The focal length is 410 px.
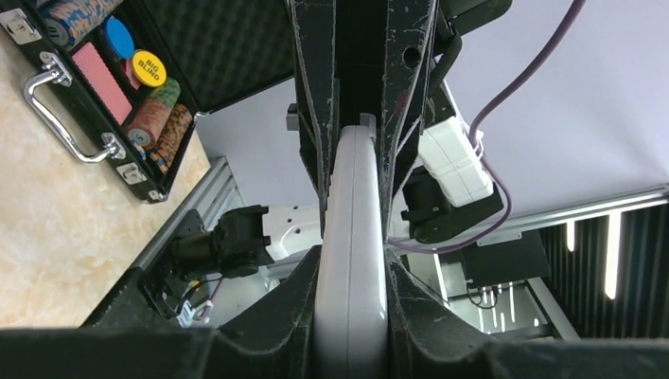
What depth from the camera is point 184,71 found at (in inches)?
26.48

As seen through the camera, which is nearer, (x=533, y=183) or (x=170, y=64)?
(x=170, y=64)

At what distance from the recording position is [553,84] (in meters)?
0.78

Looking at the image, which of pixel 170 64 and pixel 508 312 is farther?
pixel 508 312

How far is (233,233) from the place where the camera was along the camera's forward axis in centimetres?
54.8

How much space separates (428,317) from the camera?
0.285 feet

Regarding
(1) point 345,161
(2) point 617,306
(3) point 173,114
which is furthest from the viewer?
(2) point 617,306

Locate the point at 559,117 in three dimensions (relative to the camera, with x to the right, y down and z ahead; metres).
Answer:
(0.452, -0.145, 0.802)

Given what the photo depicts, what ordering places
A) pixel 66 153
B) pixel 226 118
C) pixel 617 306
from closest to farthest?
pixel 66 153
pixel 226 118
pixel 617 306

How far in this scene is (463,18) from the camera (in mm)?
277

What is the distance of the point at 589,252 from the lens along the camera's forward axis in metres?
4.12

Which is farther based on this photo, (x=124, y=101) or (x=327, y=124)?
(x=124, y=101)

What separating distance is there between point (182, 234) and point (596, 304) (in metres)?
4.55

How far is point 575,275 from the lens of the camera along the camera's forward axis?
421.3cm

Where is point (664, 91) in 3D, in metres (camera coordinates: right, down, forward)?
(0.643, -0.191, 0.769)

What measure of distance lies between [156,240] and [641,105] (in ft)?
2.98

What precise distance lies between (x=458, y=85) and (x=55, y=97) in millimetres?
644

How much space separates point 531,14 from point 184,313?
76.3 cm

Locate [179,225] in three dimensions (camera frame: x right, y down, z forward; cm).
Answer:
(-23.4, 5.6, 62.4)

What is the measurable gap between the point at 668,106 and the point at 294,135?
0.75 m

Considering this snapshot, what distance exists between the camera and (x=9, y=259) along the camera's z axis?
0.36m

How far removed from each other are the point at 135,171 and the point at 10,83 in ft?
0.47

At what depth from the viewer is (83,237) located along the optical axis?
0.44 meters
